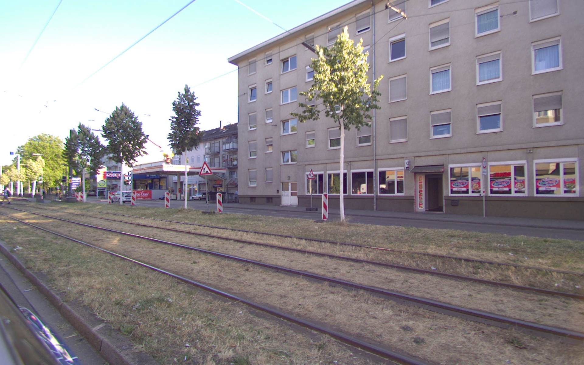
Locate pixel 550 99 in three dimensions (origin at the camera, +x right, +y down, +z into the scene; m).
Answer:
(13.26, -4.00, 15.33)

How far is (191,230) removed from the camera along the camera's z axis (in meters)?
11.2

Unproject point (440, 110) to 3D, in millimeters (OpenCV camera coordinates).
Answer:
(9396, -4230, 18627)

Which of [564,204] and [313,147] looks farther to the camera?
[313,147]

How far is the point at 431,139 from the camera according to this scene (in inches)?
742

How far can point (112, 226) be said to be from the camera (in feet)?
42.3

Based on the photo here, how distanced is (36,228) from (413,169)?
19344mm

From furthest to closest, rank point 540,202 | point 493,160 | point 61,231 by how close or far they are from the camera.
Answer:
point 493,160 > point 540,202 > point 61,231

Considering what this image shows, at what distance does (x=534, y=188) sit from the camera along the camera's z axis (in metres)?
15.6

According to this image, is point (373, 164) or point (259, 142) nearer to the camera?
point (373, 164)

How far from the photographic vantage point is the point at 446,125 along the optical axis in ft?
73.1

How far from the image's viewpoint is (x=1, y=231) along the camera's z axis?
1070cm

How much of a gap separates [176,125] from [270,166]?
36.5 feet

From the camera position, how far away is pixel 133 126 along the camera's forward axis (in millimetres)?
25401

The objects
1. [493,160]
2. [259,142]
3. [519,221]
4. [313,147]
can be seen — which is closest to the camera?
[519,221]

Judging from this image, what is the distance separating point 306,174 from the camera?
25227 mm

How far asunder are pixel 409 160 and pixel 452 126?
3.08 meters

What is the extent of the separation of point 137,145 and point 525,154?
26923mm

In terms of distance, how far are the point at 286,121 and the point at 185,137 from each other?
1123 centimetres

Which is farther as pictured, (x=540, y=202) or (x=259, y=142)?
(x=259, y=142)

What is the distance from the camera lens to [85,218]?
54.2 feet

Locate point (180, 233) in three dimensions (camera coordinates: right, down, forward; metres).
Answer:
(-3.63, 1.72, 10.29)

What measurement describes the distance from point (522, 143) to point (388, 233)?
12.0m
